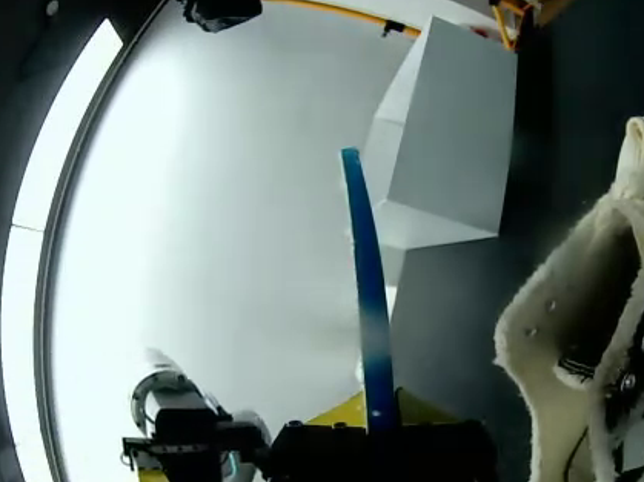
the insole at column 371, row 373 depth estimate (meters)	0.1
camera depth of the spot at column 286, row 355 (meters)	1.5
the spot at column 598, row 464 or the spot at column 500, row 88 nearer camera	spot at column 598, row 464
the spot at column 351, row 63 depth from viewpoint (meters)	1.6
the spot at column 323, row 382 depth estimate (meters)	1.5
